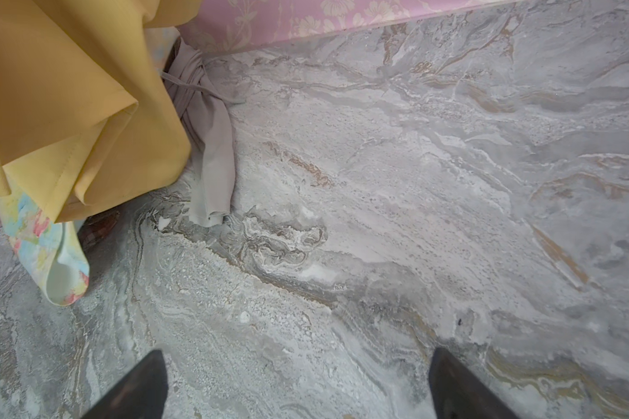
<question>Looking at the picture, are the fingertips to the right or to the left of the pastel floral cloth near (46, 245)?</question>
<answer>right</answer>
<question>Keeping the greyish cloth near (200, 107) where it is, which way must the mustard-yellow cloth near (43, 98) be moved to reach it, right or left?</question>
<answer>right</answer>
<question>Taking the pastel floral cloth near (46, 245) as the reference, is the mustard-yellow cloth near (43, 98) farther or closer from the camera's point of view?</question>
<answer>closer</answer>
<question>Will moving the gripper forward by 20 centimetres undershoot the greyish cloth near (200, 107) at the fingertips? Return a boolean.</question>
<answer>true</answer>
